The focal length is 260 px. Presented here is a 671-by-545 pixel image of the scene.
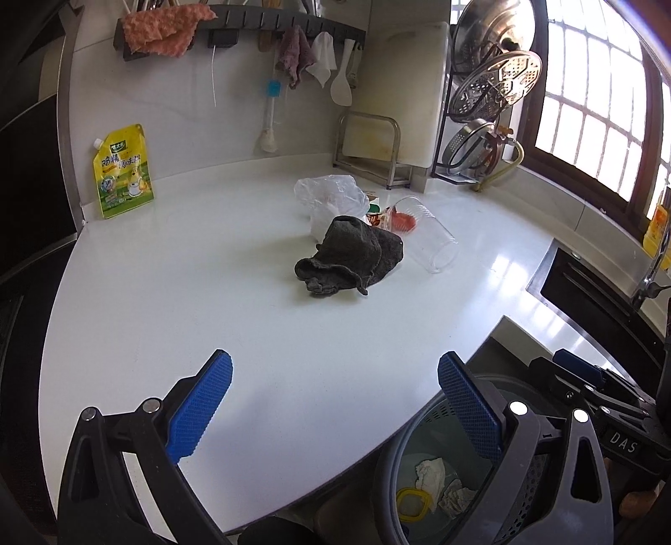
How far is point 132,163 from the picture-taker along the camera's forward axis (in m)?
0.360

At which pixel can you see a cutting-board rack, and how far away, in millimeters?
[369, 146], 568 millimeters

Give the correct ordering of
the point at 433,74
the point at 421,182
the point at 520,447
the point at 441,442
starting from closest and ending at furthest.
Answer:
the point at 520,447
the point at 441,442
the point at 433,74
the point at 421,182

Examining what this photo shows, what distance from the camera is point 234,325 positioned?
0.688 ft

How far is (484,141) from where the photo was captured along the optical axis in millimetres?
474

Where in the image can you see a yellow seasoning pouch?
(121, 175)

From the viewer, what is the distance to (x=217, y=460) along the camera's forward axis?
0.391 feet

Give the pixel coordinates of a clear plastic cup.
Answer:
(423, 232)

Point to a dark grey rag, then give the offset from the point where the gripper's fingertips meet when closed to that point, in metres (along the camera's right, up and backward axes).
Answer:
(350, 258), offset (0.016, 0.059, -0.144)

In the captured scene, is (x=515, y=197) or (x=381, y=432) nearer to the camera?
(x=381, y=432)

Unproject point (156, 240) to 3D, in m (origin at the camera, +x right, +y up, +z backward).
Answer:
(-0.263, 0.060, -0.309)

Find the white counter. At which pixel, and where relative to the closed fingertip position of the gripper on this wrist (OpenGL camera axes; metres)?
(210, 293), offset (-0.126, 0.022, -0.108)

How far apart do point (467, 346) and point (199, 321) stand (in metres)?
0.250

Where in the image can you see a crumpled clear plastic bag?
(328, 197)

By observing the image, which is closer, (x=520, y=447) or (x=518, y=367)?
(x=520, y=447)

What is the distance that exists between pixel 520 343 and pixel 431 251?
0.594 ft

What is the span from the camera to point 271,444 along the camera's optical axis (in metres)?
0.136

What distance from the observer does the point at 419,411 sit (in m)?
0.165

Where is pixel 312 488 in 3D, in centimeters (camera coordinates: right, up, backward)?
(-1.4, -12.4, -11.6)

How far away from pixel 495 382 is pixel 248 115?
2.238 feet

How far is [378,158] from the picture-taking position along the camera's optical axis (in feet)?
1.829

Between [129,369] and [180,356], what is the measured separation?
5.2 centimetres

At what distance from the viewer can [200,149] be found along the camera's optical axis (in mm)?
459
